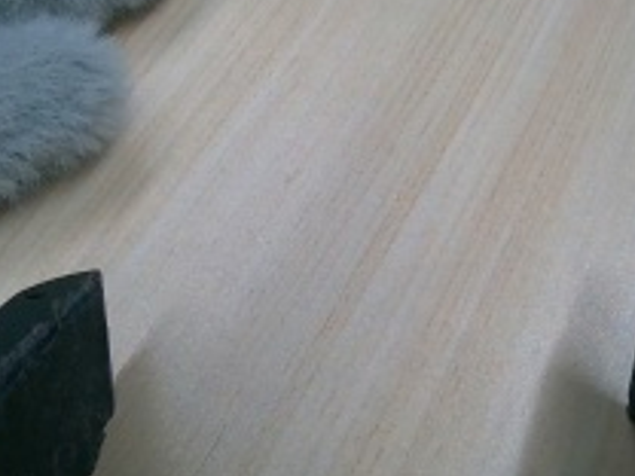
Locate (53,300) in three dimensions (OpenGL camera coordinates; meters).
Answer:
(-0.031, -0.007, -0.078)

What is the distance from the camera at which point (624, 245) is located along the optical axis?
12.0 centimetres

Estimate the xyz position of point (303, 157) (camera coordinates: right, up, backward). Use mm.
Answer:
(-3, 15, -128)

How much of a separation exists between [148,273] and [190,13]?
0.208ft

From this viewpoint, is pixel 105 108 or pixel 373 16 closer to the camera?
pixel 105 108

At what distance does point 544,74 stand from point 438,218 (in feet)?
0.14

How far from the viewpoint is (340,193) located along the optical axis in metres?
0.12

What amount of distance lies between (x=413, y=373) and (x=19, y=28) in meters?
0.09

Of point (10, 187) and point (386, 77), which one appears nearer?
point (10, 187)

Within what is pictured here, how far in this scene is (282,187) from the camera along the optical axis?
125mm

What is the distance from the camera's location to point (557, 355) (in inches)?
4.29

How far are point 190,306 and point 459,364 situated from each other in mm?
46

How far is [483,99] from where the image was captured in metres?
0.14

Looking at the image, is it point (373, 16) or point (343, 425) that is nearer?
point (343, 425)

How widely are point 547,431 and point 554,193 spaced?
4.5 cm

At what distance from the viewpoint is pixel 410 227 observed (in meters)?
0.12

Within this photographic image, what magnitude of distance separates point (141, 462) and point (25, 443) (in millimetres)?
36

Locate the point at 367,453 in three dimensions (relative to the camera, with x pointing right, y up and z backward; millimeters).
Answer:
(8, -33, -101)

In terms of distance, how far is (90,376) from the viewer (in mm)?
82

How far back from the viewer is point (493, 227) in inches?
4.77

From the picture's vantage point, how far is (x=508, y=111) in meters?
0.14
